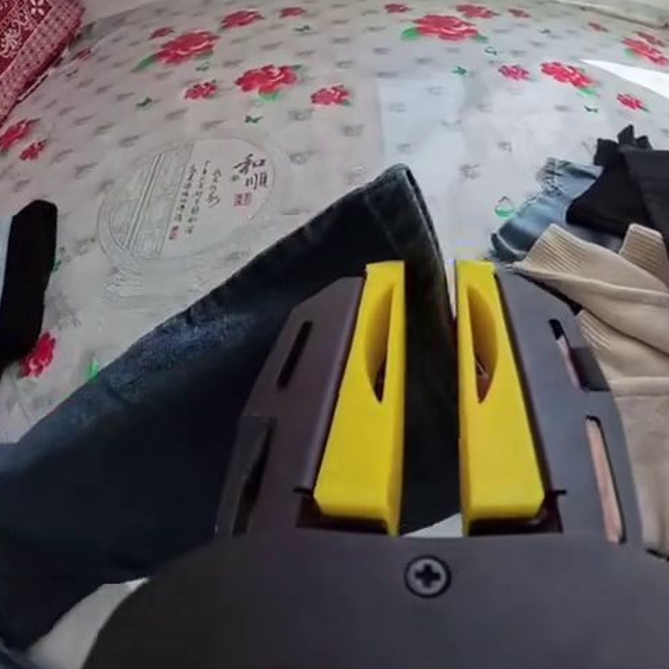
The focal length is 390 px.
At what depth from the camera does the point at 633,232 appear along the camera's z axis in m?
0.582

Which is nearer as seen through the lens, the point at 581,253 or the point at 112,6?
the point at 581,253

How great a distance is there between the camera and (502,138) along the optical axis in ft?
3.063

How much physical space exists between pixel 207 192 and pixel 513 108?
944mm

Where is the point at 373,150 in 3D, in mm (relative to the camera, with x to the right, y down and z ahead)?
(91, -476, 946)

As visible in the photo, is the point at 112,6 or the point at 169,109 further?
the point at 112,6

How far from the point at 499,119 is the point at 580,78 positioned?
560mm

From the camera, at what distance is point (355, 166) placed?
921 mm

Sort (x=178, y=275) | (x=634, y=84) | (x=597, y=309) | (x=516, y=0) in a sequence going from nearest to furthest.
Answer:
(x=597, y=309) → (x=178, y=275) → (x=634, y=84) → (x=516, y=0)

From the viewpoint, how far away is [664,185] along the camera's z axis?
595 mm

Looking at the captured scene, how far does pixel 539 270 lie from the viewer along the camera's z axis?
665 mm

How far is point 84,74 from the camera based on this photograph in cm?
137.6

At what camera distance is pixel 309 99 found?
1.078m

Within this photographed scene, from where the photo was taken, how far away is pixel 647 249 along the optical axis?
56.3 centimetres

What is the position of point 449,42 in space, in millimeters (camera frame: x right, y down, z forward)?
(413, -1141, 1223)

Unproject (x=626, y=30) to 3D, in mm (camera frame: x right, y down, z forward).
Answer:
(1598, -1705, 1362)

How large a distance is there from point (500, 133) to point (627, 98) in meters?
0.718

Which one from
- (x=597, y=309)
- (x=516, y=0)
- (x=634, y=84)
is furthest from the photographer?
(x=516, y=0)

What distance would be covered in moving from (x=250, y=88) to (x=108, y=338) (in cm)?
90.6

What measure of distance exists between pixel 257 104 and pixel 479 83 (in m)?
0.741

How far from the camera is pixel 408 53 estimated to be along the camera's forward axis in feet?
3.882

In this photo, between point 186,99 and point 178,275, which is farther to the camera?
point 186,99

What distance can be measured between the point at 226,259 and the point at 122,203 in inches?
15.88
